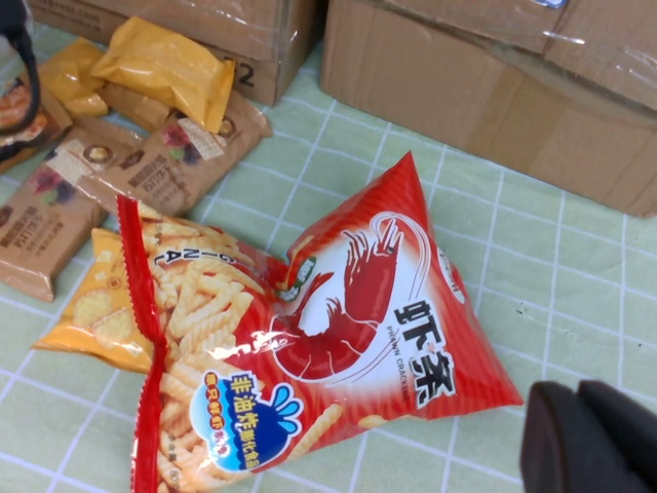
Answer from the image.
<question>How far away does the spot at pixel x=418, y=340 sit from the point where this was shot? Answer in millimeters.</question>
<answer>329 millimeters from the camera.</answer>
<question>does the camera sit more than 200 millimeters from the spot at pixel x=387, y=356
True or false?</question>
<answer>true</answer>
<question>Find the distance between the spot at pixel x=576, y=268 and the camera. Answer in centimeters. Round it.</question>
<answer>Maybe 46 centimeters.</answer>
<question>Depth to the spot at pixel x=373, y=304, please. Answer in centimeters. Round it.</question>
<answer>That's 32 centimeters.</answer>
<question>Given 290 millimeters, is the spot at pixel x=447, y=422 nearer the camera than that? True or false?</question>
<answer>false</answer>
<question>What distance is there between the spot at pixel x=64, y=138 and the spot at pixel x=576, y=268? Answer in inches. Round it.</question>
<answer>15 inches or so.</answer>
